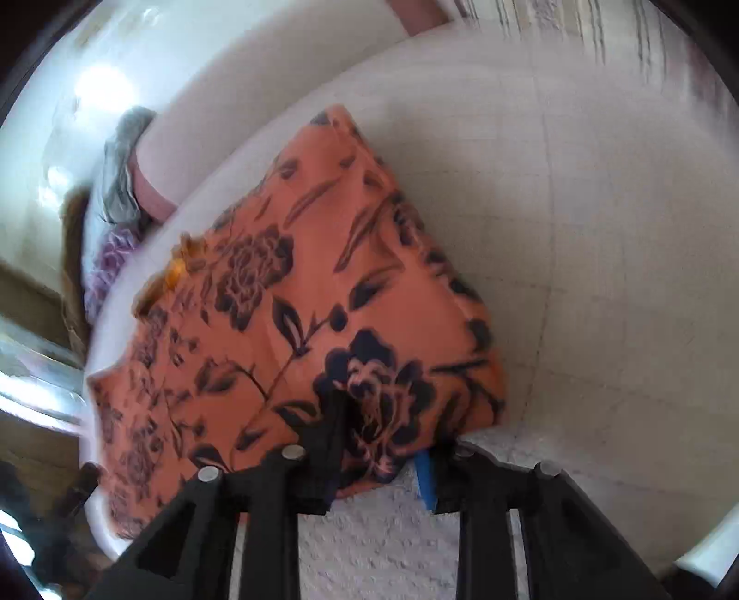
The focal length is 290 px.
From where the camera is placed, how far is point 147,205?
18.41 inches

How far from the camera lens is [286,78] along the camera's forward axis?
14.85 inches

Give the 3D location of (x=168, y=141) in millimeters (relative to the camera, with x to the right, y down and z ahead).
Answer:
(-437, -373, 402)

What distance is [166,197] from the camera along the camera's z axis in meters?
0.47

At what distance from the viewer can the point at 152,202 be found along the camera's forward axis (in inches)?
18.48

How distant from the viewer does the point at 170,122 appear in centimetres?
38.1

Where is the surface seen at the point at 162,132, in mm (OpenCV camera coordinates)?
(-456, -398, 389)

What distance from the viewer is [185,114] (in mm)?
380

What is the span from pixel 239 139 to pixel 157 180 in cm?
21.7

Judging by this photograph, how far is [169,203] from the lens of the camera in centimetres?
48.7

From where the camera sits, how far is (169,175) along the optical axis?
1.462 feet

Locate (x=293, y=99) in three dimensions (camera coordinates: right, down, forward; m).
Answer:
(-0.154, -0.418, 0.413)

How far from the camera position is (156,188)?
0.45 m
